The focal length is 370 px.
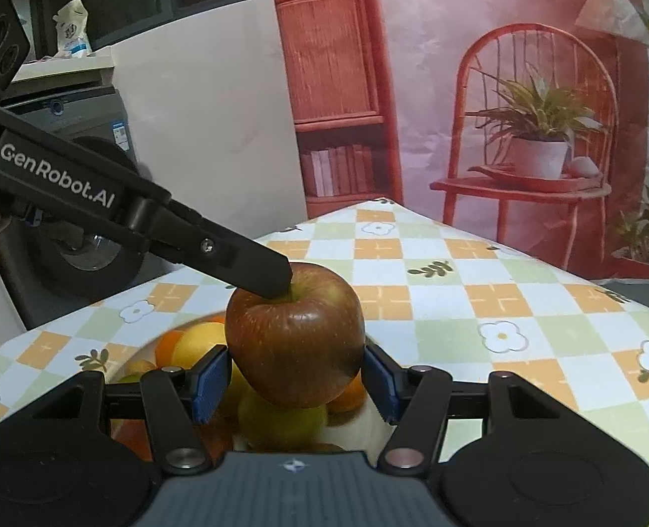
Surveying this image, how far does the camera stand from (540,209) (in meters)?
0.722

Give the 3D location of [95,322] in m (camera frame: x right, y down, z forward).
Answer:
(-0.238, 0.063, 0.332)

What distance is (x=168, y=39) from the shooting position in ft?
3.057

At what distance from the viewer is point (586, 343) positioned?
9.46 inches

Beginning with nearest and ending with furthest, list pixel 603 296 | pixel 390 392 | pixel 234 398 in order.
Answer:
pixel 390 392
pixel 234 398
pixel 603 296

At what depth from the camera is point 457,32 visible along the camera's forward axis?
586mm

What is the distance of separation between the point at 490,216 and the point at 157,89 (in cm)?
103.4

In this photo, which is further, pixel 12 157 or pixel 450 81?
pixel 450 81

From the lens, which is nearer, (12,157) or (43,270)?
(12,157)

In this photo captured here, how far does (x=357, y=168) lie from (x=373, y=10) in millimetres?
330

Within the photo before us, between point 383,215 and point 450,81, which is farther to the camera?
point 450,81

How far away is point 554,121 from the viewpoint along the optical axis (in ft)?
2.066

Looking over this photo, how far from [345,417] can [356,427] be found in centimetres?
1.1

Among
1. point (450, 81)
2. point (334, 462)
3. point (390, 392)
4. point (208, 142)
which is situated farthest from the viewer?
point (208, 142)

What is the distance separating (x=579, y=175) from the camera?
668 mm

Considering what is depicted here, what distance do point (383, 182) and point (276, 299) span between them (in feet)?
2.170

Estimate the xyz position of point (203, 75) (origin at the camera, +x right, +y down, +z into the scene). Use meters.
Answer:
(-0.358, -0.571, 0.981)

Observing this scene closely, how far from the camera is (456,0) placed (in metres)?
0.553

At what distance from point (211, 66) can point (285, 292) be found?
107.5 cm

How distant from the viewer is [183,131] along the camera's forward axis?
1.070m

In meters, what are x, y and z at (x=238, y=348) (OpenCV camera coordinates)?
(-0.031, 0.030, 0.129)

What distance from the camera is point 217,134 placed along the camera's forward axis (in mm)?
1066

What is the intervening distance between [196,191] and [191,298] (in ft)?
2.933
